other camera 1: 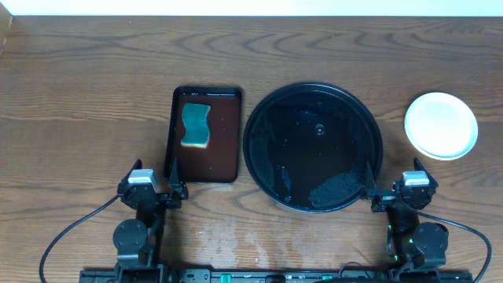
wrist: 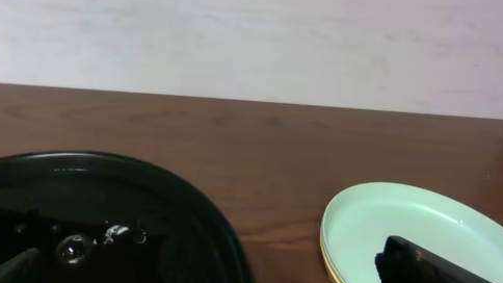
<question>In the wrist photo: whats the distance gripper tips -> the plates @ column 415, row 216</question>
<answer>Approximately 0.334 m</answer>
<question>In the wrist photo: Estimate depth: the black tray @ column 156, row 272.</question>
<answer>Approximately 0.288 m</answer>
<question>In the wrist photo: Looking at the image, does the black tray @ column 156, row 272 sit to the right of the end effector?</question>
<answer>No</answer>
